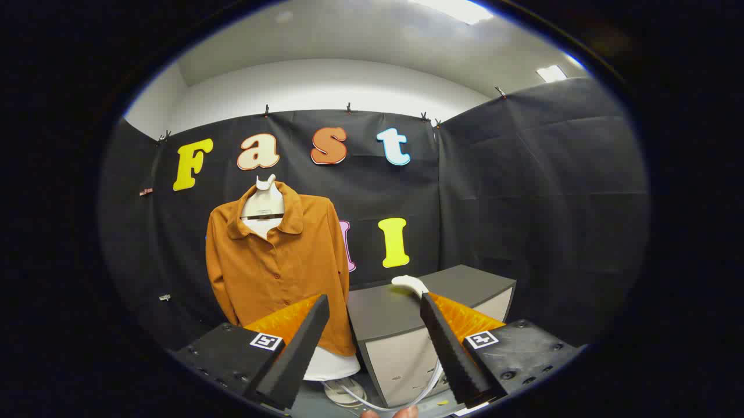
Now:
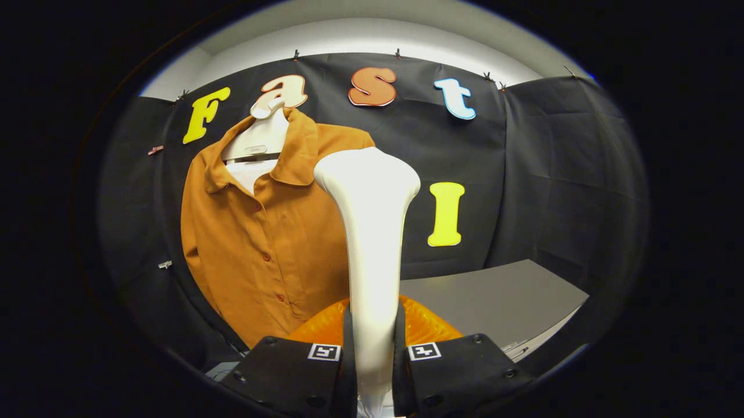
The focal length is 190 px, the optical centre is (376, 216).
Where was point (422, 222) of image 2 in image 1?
[376, 251]
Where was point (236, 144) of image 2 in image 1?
[247, 207]
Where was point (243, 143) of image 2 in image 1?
[253, 206]
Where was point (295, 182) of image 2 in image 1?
[292, 232]
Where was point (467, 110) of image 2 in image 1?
[403, 156]
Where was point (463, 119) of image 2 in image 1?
[399, 165]
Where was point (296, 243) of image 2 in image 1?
[296, 266]
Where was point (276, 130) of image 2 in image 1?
[275, 199]
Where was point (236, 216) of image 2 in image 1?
[255, 253]
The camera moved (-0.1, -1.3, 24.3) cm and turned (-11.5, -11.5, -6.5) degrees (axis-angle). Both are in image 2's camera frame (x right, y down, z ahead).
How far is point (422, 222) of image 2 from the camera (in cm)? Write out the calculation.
Match in image 1: (376, 251)
Lens distortion: small
Corrected for the turn = (376, 251) rotated by (11.5, 11.5, 6.5) degrees = (413, 215)
Parallax in x = 413 − 422 = -9 px, too small to triangulate
Depth by eye ≈ 77.6 cm
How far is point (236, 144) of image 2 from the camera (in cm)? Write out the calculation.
Match in image 1: (247, 207)
Lens distortion: too large to triangulate
Depth by eye ≈ 26.3 cm
